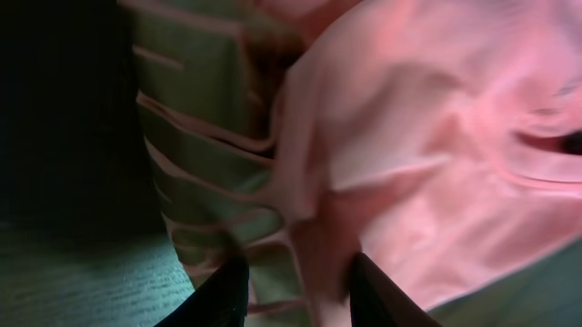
<question>left or right of the jaws: the pink fabric at (427, 180)
(a) left (b) right</question>
<answer>(b)</answer>
<question>how far ahead along the gripper direction is the pink fabric at (427, 180)
(a) 3.8 centimeters (b) 2.5 centimeters</question>
<answer>(a)</answer>
<question>In the gripper's own frame, what's the up/down move from the current aim to the pink fabric at (427, 180) in cm?</question>
<answer>1.1 centimeters up</answer>
